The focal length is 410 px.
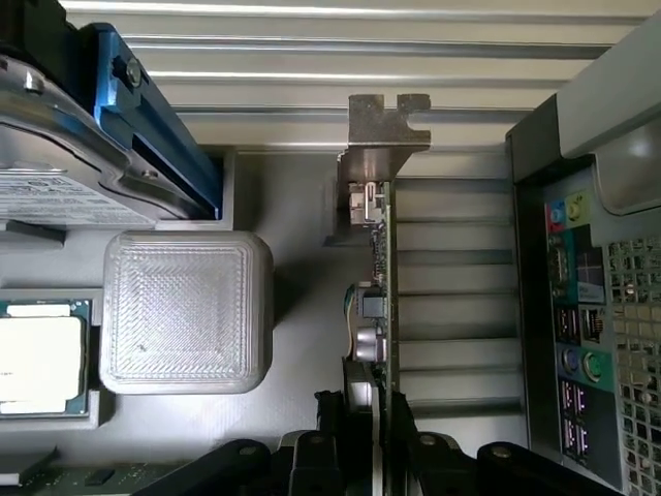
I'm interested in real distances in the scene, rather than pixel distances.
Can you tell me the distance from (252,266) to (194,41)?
0.209m

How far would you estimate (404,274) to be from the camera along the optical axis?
0.718 feet

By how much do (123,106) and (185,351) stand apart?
0.055 m

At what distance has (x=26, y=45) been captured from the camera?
0.066 m

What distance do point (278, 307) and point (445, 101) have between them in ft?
0.483

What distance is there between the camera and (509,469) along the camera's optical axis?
0.299 feet

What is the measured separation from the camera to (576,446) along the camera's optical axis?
0.599 ft

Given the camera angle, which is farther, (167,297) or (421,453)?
(421,453)

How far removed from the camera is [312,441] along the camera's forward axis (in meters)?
0.103

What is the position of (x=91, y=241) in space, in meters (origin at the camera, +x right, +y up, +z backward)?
(-0.120, 0.006, -0.203)

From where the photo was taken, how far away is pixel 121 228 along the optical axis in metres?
0.196

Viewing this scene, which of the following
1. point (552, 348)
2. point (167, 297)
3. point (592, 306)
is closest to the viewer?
point (167, 297)

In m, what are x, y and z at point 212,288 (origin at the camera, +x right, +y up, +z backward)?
(-0.020, -0.006, -0.068)

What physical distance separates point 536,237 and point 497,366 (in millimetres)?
71

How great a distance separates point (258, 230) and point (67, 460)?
143mm

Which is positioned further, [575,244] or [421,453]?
[575,244]

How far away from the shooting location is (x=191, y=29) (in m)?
0.227

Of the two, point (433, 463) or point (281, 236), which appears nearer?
point (433, 463)

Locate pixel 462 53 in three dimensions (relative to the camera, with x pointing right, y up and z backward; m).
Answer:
(0.076, 0.115, -0.233)

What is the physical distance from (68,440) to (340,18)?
10.39 inches

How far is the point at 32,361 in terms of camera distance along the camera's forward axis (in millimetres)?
183

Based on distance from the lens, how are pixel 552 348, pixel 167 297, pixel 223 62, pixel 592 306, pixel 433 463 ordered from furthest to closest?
pixel 223 62 > pixel 552 348 > pixel 592 306 > pixel 433 463 > pixel 167 297

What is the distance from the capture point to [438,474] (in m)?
0.086
